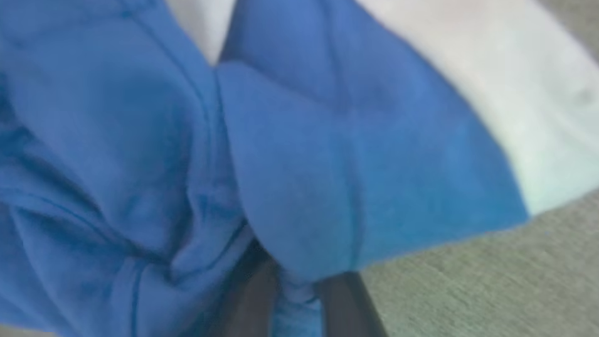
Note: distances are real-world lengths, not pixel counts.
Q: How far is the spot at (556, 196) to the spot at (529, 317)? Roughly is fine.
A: Just about 4 cm.
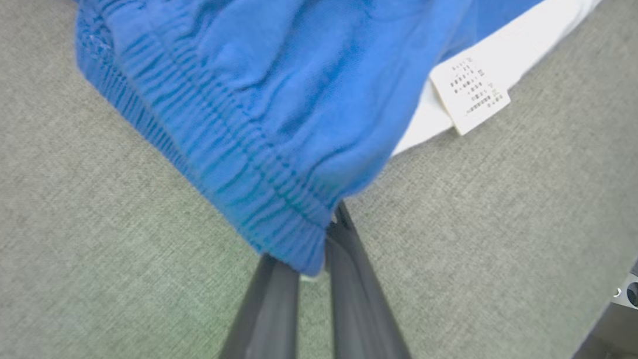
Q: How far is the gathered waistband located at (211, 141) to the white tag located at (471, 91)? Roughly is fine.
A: Just about 9 cm.
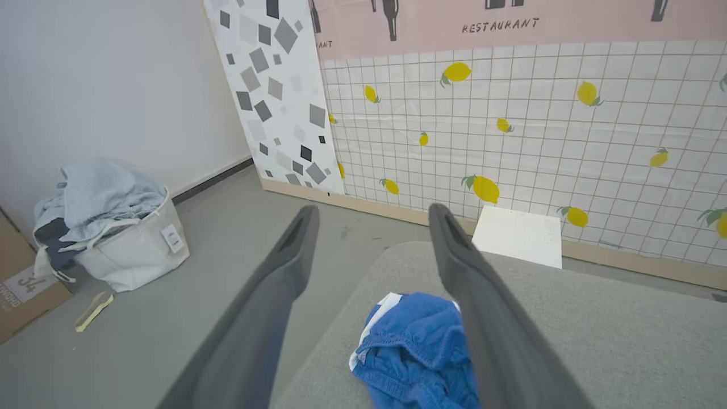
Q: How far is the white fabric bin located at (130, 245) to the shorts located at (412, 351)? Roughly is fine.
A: Just about 106 cm.
